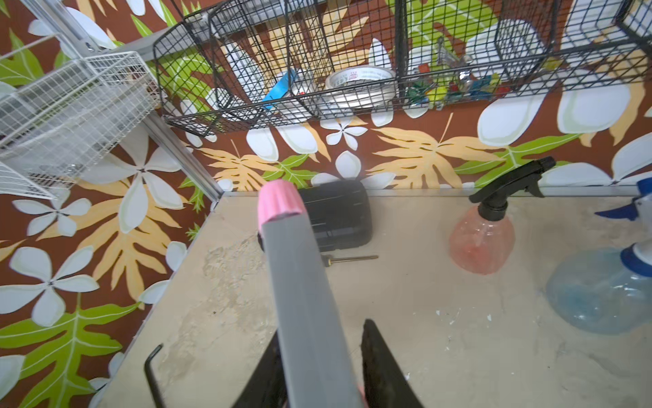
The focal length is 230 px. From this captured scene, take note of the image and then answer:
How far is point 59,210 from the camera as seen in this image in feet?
1.462

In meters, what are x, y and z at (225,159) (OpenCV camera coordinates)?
(-0.285, -0.118, 0.662)

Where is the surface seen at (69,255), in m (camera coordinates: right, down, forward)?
(-0.512, 0.097, 0.459)

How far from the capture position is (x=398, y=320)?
387 mm

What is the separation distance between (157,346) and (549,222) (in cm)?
80.5

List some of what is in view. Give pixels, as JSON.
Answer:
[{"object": "grey-and-pink plastic trigger nozzle", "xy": [299, 282]}]

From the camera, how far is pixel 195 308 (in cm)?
51.8

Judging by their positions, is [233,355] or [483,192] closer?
[483,192]

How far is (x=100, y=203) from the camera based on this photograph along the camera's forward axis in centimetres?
50.3

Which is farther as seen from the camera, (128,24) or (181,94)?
(181,94)

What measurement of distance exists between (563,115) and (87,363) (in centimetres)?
100.3

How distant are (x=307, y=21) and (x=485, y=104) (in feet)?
1.028

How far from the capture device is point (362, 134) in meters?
0.485

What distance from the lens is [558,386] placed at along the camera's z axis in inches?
11.47

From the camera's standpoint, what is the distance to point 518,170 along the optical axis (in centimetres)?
27.7

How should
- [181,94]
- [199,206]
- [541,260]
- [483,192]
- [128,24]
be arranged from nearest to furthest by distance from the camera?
[483,192] < [541,260] < [128,24] < [181,94] < [199,206]

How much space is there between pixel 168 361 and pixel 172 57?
0.563 metres

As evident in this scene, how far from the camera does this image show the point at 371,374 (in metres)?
0.074
